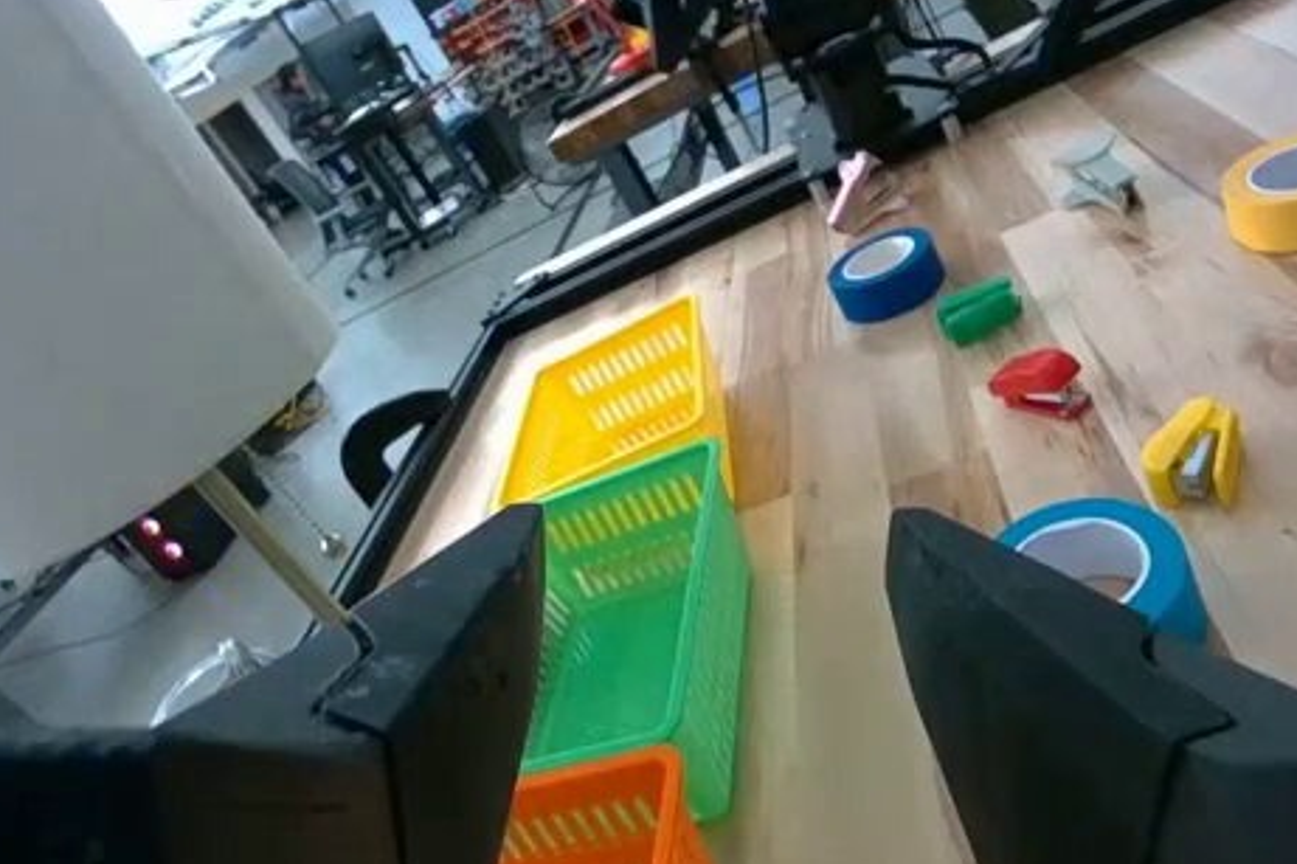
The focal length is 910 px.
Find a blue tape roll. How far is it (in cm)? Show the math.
Pixel: (884, 280)
Edges: (836, 301), (934, 252)
Size in the image = √((934 - 836)² + (301 - 252)²) = 110 px
Real size ≈ 6.0 cm
Depth = focal length · real size / size in the image = 910 · 6.0 / 110 = 49.6 cm
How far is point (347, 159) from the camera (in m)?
4.495
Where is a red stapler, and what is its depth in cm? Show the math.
Pixel: (1033, 381)
Edges: (988, 384), (1073, 384)
Size in the image = 1073 - 988 = 85 px
Real size ≈ 3.3 cm
Depth = focal length · real size / size in the image = 910 · 3.3 / 85 = 35.3 cm
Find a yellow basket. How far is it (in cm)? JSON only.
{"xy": [623, 401], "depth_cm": 54.8}
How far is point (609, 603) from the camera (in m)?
0.420
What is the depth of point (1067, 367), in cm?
36.7
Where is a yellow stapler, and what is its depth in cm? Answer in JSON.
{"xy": [1191, 457], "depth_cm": 30.3}
